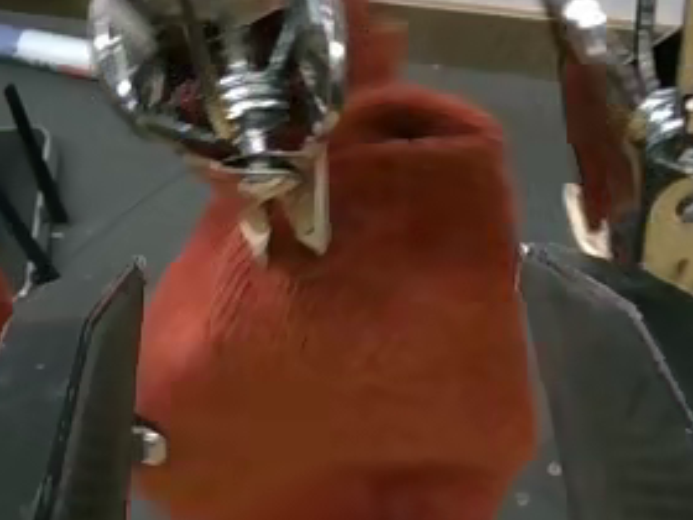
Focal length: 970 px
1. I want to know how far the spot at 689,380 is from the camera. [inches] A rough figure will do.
Depth: 3 in.
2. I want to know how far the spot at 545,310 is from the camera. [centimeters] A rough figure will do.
Roughly 10 cm.
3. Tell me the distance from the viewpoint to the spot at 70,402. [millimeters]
Maybe 71 mm.
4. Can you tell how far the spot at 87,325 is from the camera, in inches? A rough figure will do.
Approximately 3 in.
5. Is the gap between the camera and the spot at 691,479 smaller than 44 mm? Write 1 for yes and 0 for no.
0
